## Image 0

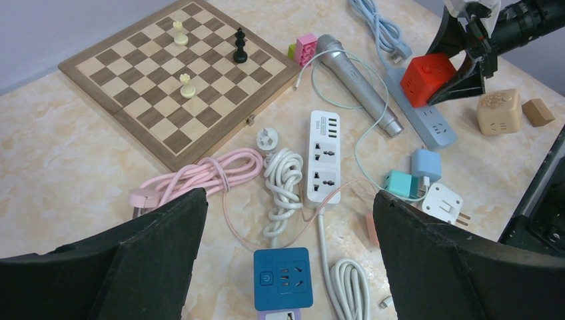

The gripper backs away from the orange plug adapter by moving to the left.
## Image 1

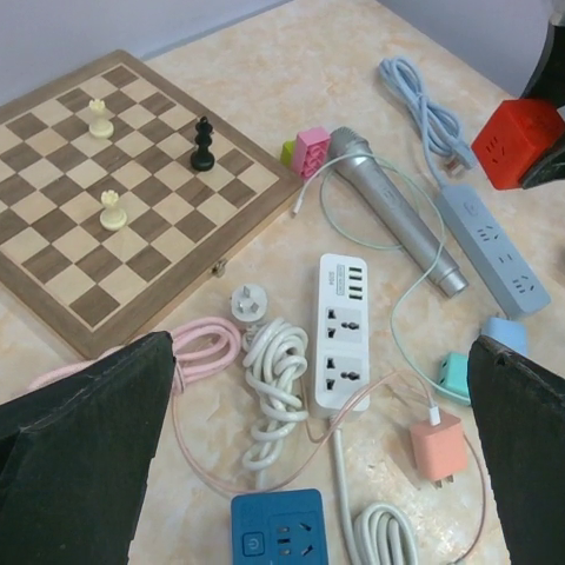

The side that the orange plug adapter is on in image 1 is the right.
